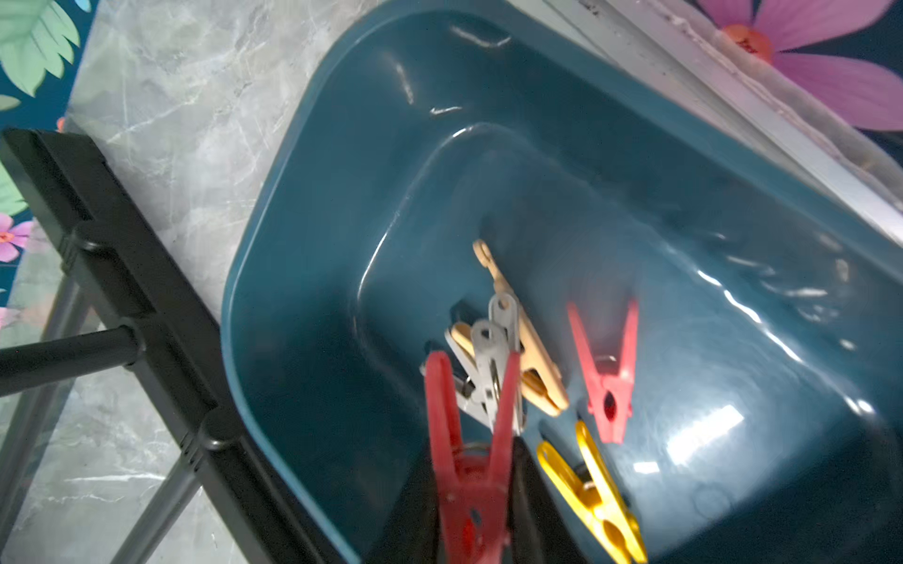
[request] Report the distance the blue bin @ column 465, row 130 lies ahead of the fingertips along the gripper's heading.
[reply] Around 94 millimetres.
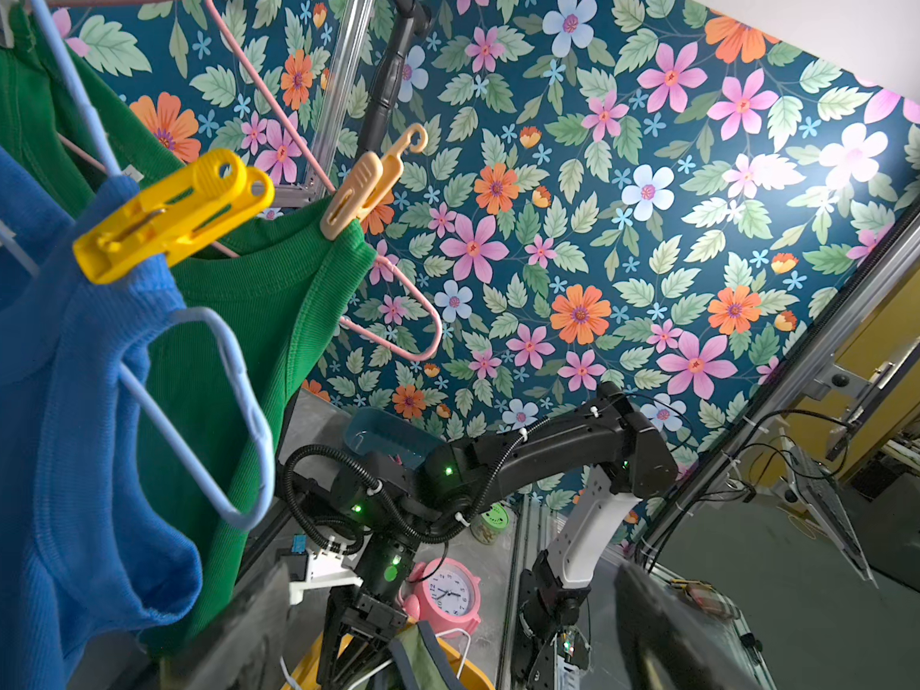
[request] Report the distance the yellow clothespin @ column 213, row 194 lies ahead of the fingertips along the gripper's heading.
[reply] Around 58 millimetres.
